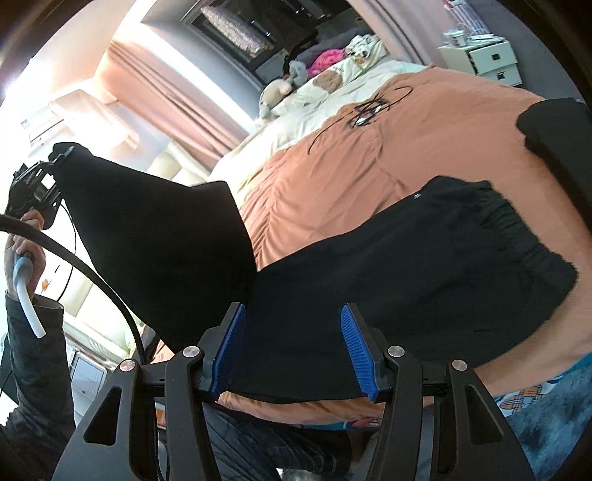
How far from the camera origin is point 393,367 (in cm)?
7.2

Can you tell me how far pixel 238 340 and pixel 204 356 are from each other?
0.076 ft

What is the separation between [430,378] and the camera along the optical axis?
66mm

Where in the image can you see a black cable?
[366,111]

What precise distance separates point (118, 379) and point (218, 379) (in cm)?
3.7

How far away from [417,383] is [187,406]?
0.230ft

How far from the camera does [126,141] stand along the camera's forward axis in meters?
1.10

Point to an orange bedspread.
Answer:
(352, 178)

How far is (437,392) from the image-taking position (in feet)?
0.21

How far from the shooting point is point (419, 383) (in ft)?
0.20

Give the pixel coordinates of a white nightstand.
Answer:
[488,59]

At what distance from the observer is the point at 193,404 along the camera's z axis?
0.178ft

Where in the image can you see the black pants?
[407, 281]

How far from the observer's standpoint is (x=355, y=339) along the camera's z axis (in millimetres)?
92

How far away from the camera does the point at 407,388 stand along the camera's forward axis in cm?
6.0

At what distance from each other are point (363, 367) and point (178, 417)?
0.213 feet

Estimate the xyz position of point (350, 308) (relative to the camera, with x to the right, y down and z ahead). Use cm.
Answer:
(2.5, 2.5, 10.8)

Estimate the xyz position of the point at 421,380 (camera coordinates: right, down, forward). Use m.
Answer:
(0.041, 0.041, 0.062)
